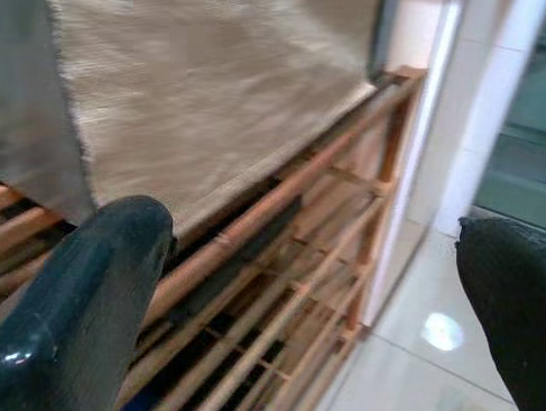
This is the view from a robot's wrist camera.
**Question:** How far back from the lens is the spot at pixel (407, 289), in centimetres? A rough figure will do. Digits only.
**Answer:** 110

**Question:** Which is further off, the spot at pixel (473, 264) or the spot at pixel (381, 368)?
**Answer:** spot at pixel (381, 368)

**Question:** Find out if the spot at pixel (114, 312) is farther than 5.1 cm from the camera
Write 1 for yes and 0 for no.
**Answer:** 1

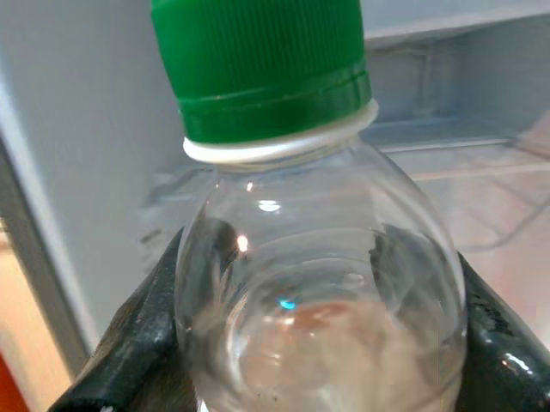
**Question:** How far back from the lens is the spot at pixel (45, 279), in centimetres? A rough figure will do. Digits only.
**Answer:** 20

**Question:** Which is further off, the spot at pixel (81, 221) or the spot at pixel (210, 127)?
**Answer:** spot at pixel (81, 221)

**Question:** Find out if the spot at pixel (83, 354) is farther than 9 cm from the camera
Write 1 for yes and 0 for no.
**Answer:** 1

